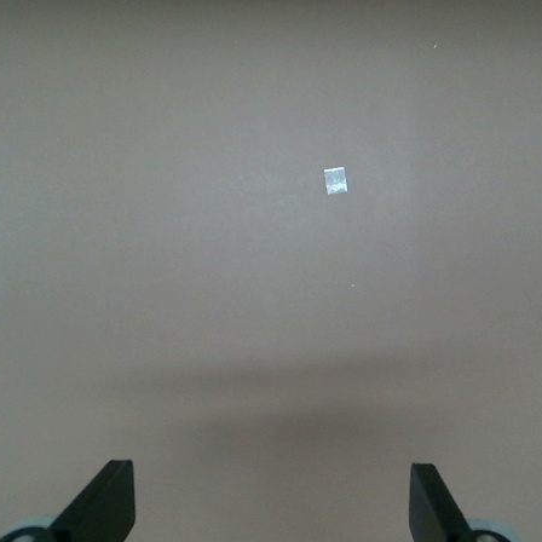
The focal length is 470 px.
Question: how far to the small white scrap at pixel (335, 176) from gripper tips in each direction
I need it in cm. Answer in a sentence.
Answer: The small white scrap at pixel (335, 176) is 4.9 centimeters right, 16.8 centimeters up and 40.5 centimeters forward.

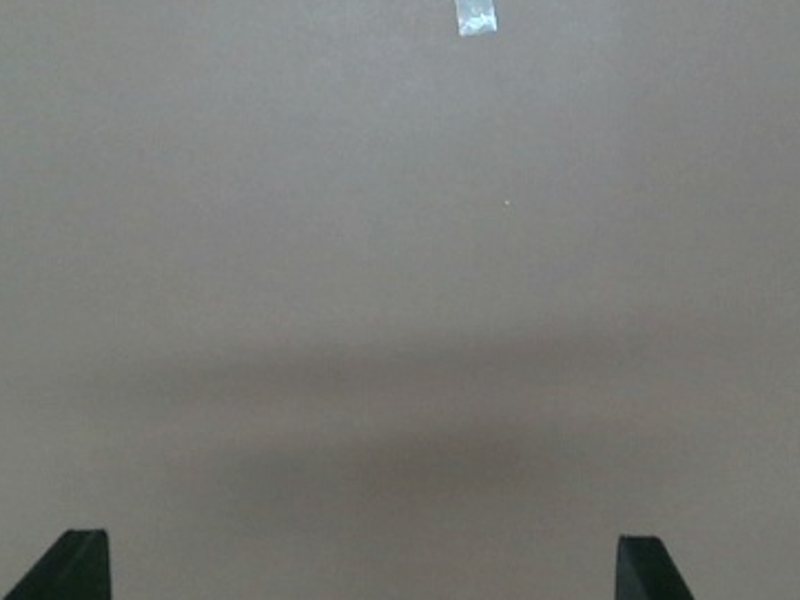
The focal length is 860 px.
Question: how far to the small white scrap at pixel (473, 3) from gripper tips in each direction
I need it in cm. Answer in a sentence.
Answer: The small white scrap at pixel (473, 3) is 4.4 centimeters right, 17.2 centimeters up and 40.4 centimeters forward.

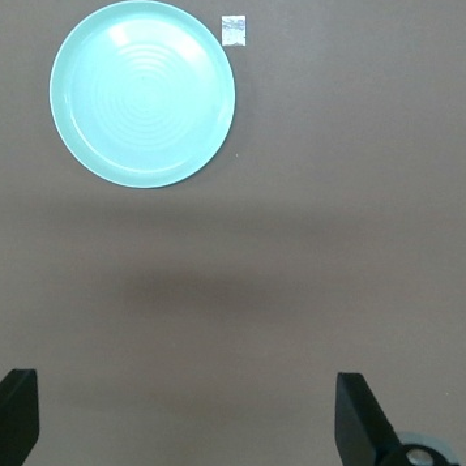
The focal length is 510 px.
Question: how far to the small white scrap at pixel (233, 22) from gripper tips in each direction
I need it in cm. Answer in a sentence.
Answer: The small white scrap at pixel (233, 22) is 2.2 centimeters right, 20.1 centimeters up and 36.1 centimeters forward.

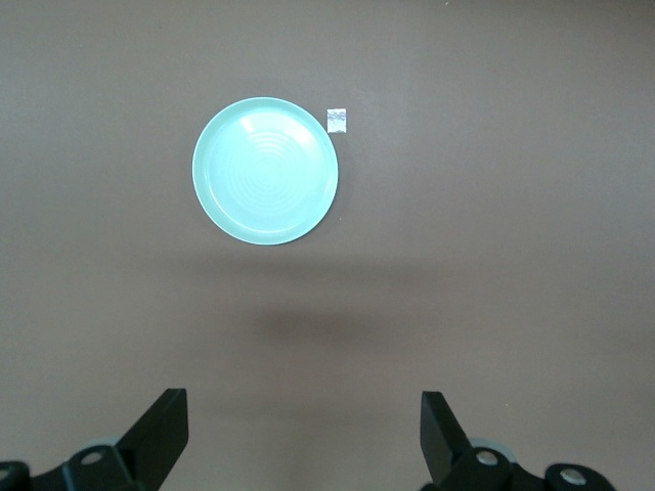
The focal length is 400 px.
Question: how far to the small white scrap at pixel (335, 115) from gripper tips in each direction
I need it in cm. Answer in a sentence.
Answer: The small white scrap at pixel (335, 115) is 1.5 centimeters right, 20.3 centimeters up and 35.9 centimeters forward.

